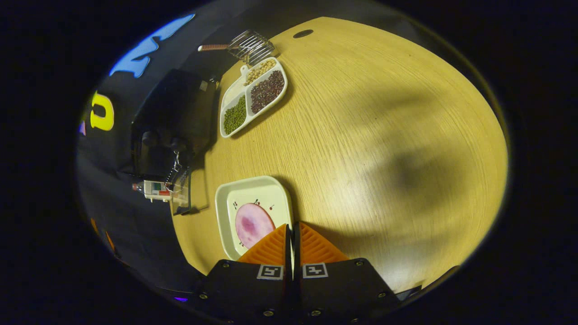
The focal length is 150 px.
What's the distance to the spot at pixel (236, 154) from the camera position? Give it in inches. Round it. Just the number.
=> 9
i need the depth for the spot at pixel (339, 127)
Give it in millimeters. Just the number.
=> 128
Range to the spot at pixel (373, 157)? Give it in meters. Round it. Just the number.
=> 0.11
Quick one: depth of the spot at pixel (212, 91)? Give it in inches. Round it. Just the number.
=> 12
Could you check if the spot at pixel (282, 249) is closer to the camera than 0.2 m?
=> yep
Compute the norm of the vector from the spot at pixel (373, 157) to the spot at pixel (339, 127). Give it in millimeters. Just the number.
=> 46
